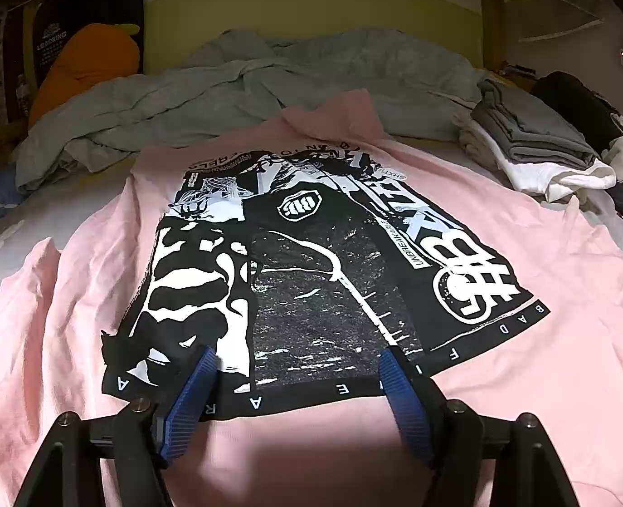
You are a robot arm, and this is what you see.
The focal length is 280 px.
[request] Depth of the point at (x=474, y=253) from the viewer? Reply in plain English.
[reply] The distance from the camera to the point at (x=474, y=253) is 16.6 centimeters.
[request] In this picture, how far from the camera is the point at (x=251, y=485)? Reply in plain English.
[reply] The picture puts the point at (x=251, y=485) at a depth of 6.7 centimeters.
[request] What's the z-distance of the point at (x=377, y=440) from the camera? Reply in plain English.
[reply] The camera depth at the point at (x=377, y=440) is 8.1 centimeters.
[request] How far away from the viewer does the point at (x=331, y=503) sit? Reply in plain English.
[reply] The picture puts the point at (x=331, y=503) at a depth of 6.3 centimeters.
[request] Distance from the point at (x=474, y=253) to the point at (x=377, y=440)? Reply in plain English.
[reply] From the point at (x=377, y=440) to the point at (x=474, y=253) it is 13.9 centimeters.
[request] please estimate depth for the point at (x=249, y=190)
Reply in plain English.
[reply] The point at (x=249, y=190) has a depth from the camera of 25.3 centimeters.
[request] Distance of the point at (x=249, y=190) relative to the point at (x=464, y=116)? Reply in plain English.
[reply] The point at (x=464, y=116) and the point at (x=249, y=190) sit about 39.7 centimeters from each other.
